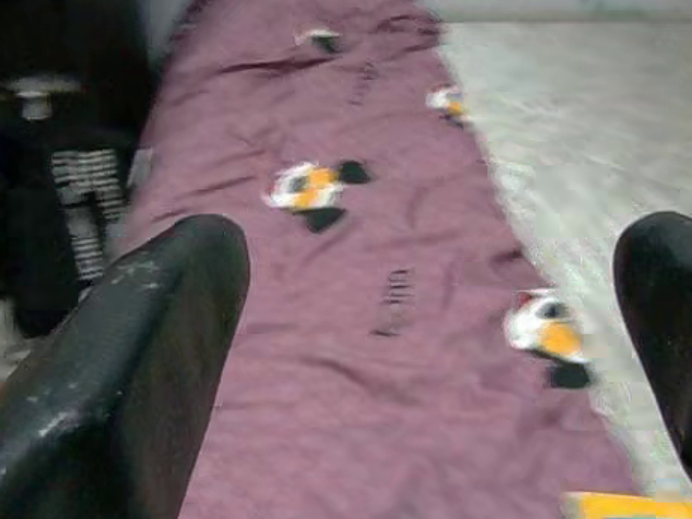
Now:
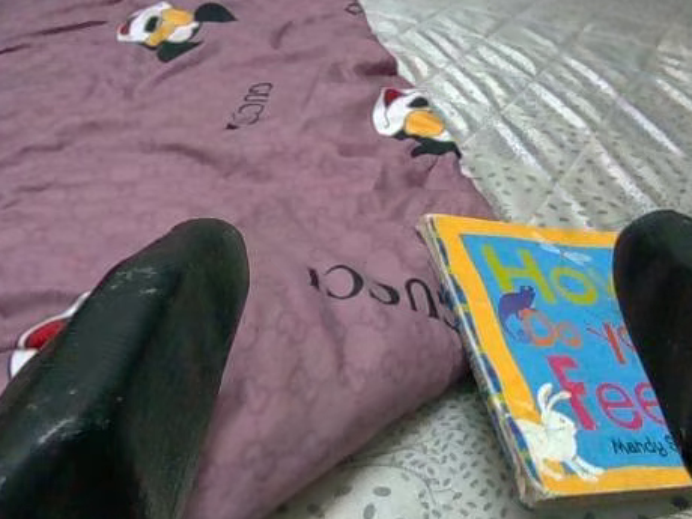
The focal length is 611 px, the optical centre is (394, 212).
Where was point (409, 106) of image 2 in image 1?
[543, 316]
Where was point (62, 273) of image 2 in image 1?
[244, 518]
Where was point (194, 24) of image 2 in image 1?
[334, 187]
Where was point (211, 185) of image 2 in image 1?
[363, 413]
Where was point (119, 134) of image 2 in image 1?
[278, 337]
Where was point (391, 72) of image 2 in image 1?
[519, 257]
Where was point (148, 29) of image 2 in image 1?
[293, 191]
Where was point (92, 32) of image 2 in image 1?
[244, 191]
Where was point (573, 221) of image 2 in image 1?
out of view
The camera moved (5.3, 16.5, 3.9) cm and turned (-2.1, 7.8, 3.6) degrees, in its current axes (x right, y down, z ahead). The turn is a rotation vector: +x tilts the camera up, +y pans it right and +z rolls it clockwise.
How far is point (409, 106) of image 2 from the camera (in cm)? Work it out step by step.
In image 1: (543, 316)
Lens distortion: small
Corrected for the turn = (543, 316) rotated by (2.1, -7.8, -3.6) degrees = (462, 284)
Shift in y = 284 - 106 = 178 px
Pixels from centre = 284 - 212 = 72 px
Depth = (focal length * move down - pixels from centre * move ahead) / shift = (611 * 16.5 - 72 * 3.9) / 178 = (10081.5 - 280.8) / 178 = 9800.7 / 178 = 55.1 cm
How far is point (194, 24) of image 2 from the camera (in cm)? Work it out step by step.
In image 1: (334, 187)
Lens distortion: small
Corrected for the turn = (334, 187) rotated by (2.1, -7.8, -3.6) degrees = (246, 170)
Shift in y = 170 - 24 = 146 px
Pixels from centre = 170 - 212 = -42 px
Depth = (focal length * move down - pixels from centre * move ahead) / shift = (611 * 16.5 - (-42) * 3.9) / 146 = (10081.5 - (-163.8)) / 146 = 10245.3 / 146 = 70.2 cm
